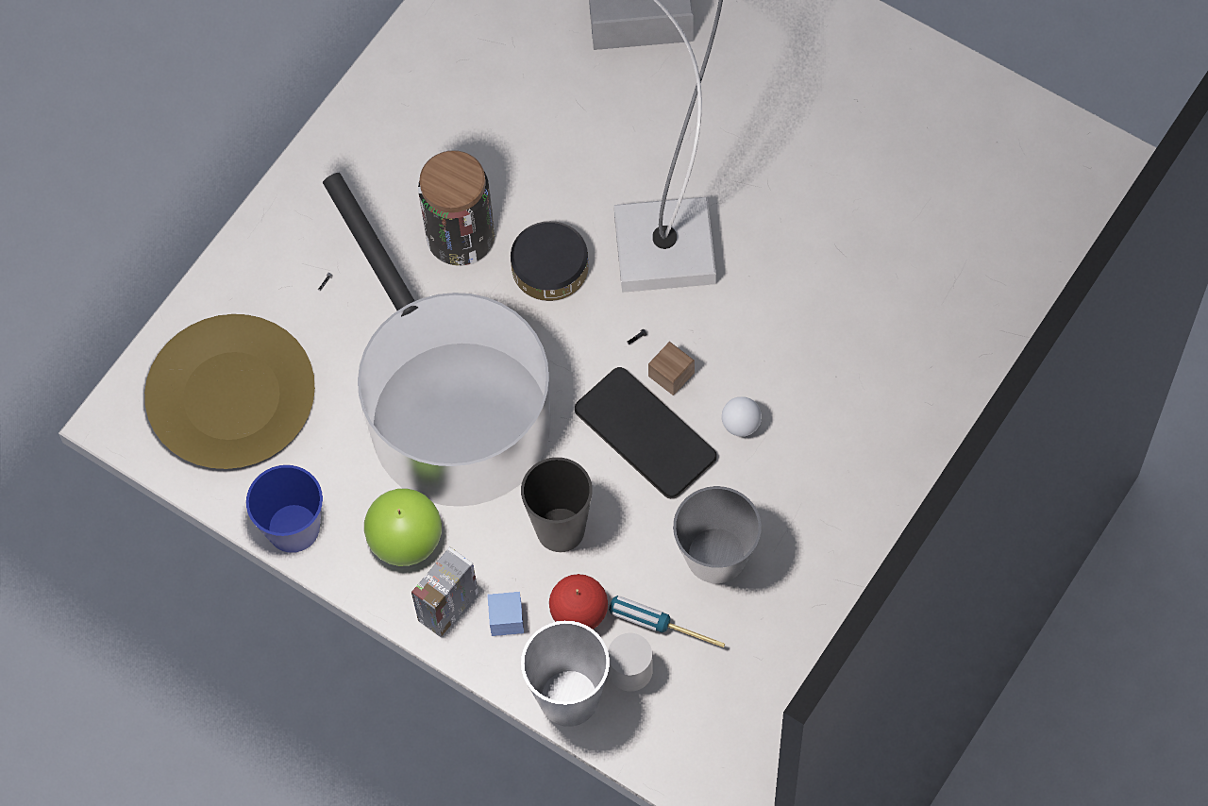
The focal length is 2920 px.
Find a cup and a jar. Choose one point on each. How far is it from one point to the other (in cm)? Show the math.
Cup: at (558, 502), depth: about 308.7 cm
Jar: at (456, 208), depth: about 310.5 cm
Difference across the image: about 33.1 cm
Depth difference = 310.5 - 308.7 = 1.8 cm
Distance = sqrt(difference across the image^2 + depth difference^2) = sqrt(33.1^2 + 1.8^2) = 33.1 cm
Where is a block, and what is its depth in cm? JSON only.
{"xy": [505, 613], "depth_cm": 301.9}
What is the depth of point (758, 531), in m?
3.00
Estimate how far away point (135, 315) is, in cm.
413.8
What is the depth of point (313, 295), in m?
3.22
